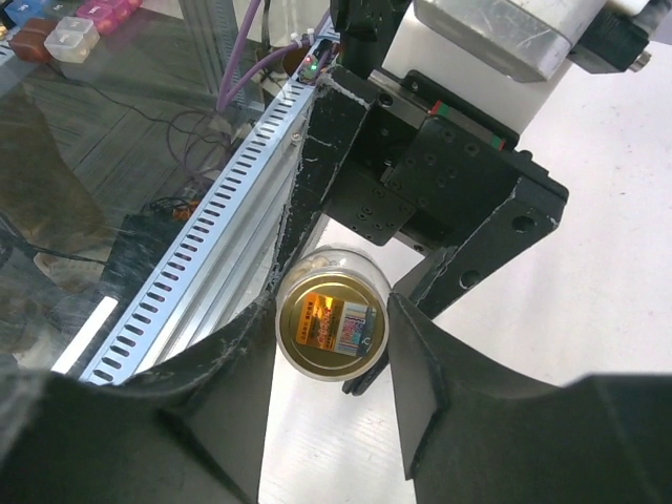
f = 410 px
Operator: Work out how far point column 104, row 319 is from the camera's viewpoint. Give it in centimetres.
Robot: 35.2 cm.
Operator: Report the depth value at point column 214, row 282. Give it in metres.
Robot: 0.370 m.
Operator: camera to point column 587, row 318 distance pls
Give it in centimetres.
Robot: 36.1 cm.
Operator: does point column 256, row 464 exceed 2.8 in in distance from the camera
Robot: Yes.
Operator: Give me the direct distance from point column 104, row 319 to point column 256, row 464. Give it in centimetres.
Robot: 31.2 cm.
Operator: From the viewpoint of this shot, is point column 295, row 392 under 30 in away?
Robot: Yes.
